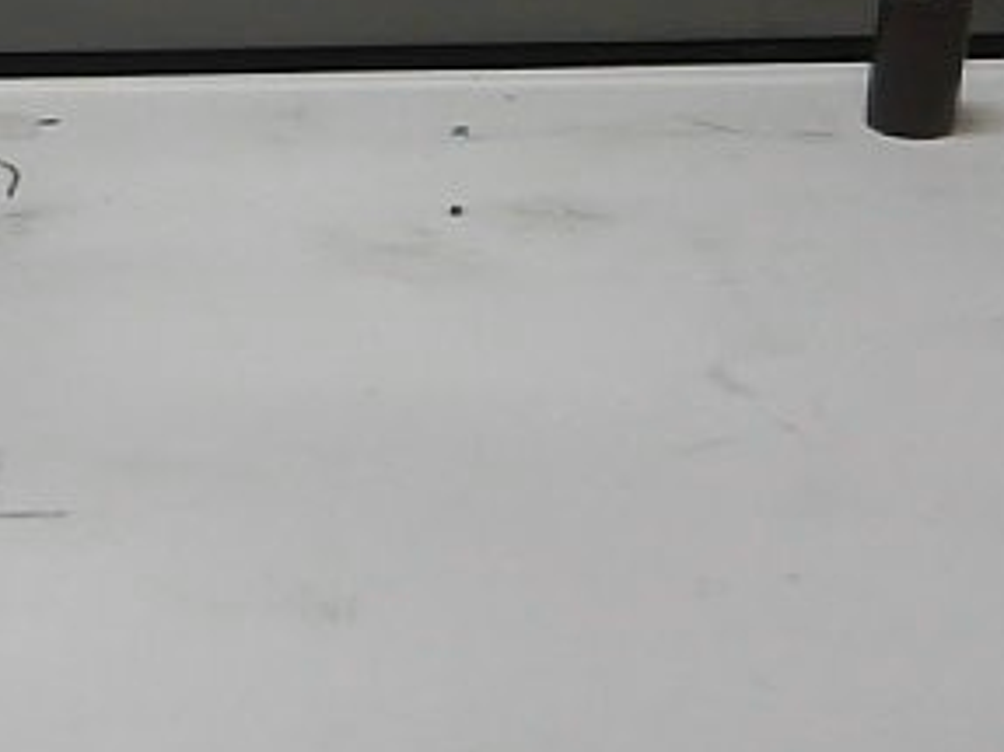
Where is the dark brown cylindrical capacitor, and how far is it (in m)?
(918, 26), 0.573 m
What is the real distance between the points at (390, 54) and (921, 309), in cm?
25.1
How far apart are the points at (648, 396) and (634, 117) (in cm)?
19.4
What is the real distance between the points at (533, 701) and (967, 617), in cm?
9.8
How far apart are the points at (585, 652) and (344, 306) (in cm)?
16.3
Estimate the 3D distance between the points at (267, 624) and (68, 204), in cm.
22.6
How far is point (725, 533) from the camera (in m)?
0.394
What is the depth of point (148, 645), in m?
0.361
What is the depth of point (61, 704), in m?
0.344
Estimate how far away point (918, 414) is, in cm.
43.8
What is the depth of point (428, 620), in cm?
36.6
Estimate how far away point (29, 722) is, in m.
0.339
